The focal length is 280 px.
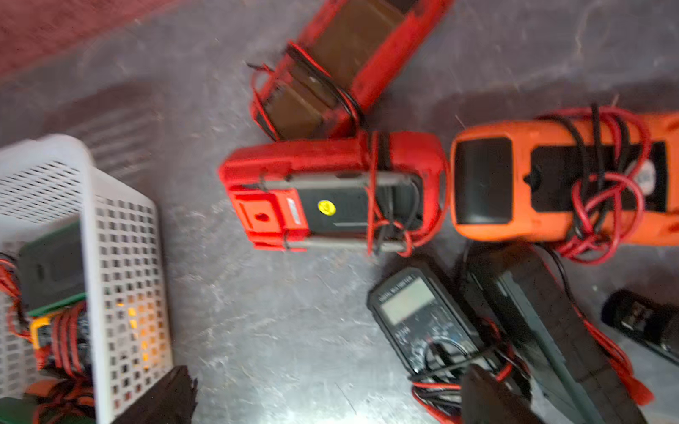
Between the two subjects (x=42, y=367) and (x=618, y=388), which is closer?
(x=618, y=388)

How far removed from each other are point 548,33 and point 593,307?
20.8 centimetres

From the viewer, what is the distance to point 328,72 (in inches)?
9.59

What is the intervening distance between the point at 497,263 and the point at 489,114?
128 millimetres

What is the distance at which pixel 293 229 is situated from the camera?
239 millimetres

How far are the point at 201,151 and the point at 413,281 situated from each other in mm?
259

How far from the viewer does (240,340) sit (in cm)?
28.7

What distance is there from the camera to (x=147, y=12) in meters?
0.349

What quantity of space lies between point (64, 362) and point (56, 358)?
13 mm

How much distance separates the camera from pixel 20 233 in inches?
13.09

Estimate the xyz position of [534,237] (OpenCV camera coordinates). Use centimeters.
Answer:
(13.0, 1.6, 19.9)

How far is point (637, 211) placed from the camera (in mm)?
184

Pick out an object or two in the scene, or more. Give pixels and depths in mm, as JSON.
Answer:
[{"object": "orange multimeter", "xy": [581, 179], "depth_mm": 190}, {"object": "yellow sticker", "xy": [325, 206], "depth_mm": 219}, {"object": "small black multimeter", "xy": [418, 316], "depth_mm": 218}]

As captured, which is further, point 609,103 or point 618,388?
point 609,103

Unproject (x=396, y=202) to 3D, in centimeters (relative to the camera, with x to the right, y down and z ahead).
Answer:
(3.8, -0.6, 19.8)

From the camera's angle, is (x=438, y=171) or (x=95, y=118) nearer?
(x=438, y=171)

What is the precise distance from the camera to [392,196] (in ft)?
0.639

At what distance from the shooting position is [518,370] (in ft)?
0.626
